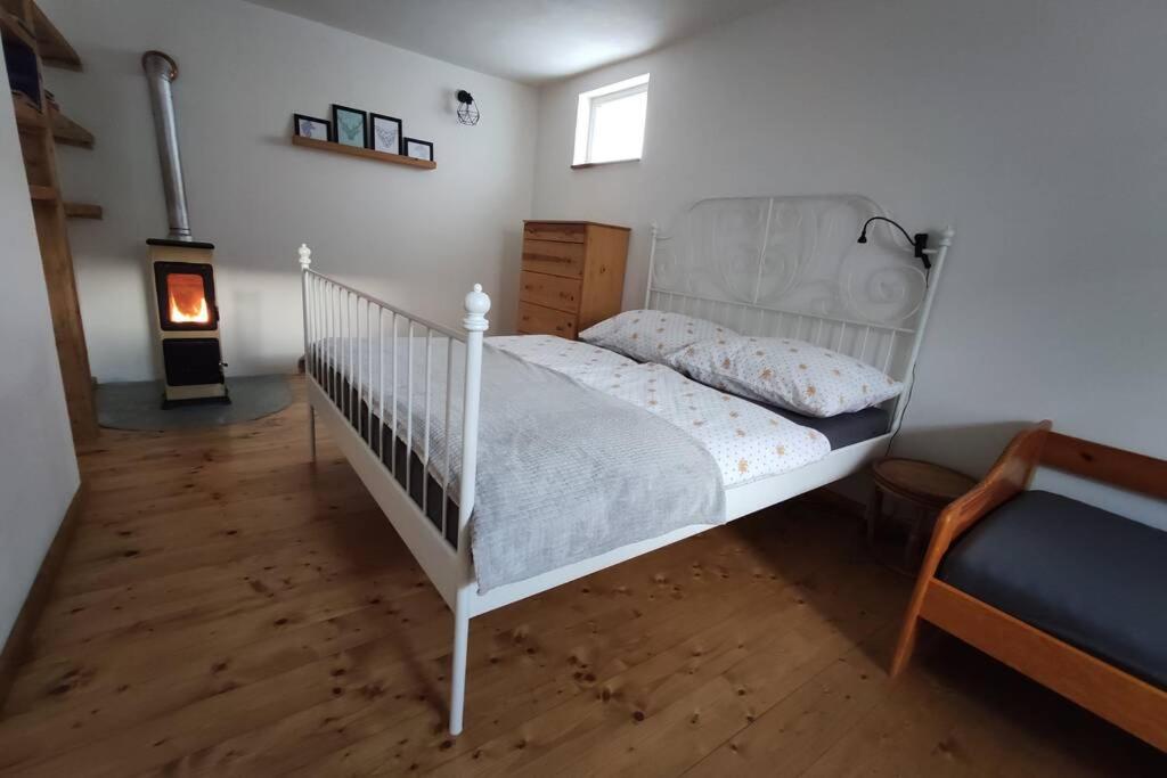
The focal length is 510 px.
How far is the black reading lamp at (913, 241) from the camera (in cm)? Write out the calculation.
Opposite edges: (859, 233), (931, 262)
True size ~ 31.3 cm
Size in pixels = sqrt((931 - 859)**2 + (262 - 233)**2) = 78 px
Depth = focal length * true size / size in pixels = 510 * 31.3 / 78 = 204.7 cm
